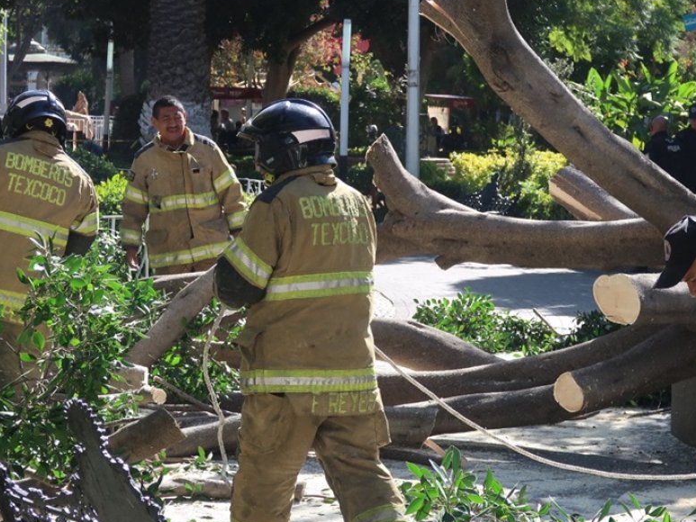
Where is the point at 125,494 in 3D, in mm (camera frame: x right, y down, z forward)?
(-559, 587, 7547)

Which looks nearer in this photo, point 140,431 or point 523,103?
point 140,431

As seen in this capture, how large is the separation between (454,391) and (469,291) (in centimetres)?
619

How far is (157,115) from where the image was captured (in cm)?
1804

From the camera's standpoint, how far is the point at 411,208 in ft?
52.8

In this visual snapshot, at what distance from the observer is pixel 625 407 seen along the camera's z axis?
1941cm

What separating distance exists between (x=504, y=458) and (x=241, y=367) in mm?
5643

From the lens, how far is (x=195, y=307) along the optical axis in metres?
14.9

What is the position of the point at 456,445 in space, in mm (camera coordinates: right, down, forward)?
(596, 1015, 16547)

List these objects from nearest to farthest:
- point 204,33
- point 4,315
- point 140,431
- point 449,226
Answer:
point 140,431 → point 4,315 → point 449,226 → point 204,33

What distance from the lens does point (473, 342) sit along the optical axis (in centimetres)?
2100

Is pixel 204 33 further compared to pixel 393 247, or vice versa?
pixel 204 33

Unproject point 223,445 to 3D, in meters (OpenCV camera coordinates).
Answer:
(-0.61, 0.90, 14.63)

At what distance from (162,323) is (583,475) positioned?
2311 millimetres

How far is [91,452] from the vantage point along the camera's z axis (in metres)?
7.92

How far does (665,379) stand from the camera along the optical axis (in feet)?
51.8

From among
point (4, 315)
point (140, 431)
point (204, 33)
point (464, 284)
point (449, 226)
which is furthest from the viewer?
point (204, 33)

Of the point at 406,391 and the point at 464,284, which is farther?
the point at 464,284

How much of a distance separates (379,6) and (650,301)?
138 feet

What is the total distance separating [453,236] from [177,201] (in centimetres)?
257

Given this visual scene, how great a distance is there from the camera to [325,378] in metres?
10.5

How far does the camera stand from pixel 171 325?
14.9m

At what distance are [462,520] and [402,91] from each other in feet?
179
